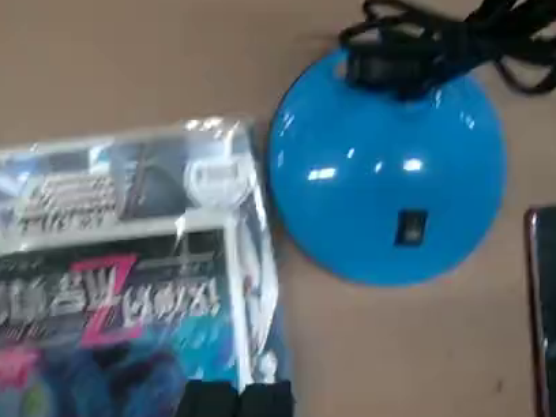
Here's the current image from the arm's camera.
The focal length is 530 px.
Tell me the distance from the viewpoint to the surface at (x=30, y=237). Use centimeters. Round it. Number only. 24
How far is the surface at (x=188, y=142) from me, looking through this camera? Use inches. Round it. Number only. 11
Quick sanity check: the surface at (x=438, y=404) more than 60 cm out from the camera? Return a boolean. False
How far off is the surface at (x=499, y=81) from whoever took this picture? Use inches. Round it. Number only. 13
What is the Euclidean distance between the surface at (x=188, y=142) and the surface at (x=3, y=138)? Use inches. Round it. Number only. 4
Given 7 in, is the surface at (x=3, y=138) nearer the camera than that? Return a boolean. False
